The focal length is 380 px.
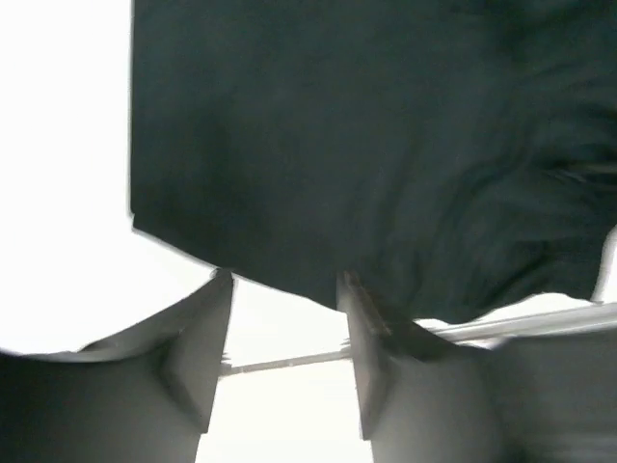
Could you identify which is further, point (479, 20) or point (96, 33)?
point (479, 20)

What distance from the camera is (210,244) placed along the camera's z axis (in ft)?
1.001

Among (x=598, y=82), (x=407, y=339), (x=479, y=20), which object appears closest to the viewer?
(x=407, y=339)

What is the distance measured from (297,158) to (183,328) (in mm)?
213

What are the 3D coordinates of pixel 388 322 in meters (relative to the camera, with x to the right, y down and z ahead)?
(0.021, 0.021, 0.090)

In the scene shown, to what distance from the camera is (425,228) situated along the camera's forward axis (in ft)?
1.144

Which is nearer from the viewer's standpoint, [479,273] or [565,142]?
[565,142]

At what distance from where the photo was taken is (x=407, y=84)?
0.907 feet

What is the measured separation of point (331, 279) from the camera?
356 mm

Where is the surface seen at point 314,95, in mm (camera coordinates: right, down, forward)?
(10, -98, 264)

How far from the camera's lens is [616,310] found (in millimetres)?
508

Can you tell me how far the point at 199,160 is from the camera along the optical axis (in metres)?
0.269

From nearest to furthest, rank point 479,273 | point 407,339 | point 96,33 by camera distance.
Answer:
point 407,339
point 96,33
point 479,273

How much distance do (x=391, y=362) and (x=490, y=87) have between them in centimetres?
29.7

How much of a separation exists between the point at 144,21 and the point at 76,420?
23.4 cm

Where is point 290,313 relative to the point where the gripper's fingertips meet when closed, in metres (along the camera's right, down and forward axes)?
(-0.005, 0.059, 0.218)

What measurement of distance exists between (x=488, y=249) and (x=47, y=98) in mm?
389

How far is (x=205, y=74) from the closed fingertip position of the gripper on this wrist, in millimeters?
161

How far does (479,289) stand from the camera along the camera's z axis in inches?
15.96

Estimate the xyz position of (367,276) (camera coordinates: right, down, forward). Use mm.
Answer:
(64, 39, 362)

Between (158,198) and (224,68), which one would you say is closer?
(224,68)

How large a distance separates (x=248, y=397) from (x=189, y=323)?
35.4 cm

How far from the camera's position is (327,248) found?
336 millimetres

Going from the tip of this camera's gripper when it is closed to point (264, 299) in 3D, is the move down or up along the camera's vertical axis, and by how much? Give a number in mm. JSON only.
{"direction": "down", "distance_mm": 43}

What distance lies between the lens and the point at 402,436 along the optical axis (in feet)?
0.220

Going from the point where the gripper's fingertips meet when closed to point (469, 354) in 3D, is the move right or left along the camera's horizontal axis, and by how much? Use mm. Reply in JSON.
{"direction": "right", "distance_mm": 23}

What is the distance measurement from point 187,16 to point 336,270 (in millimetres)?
230
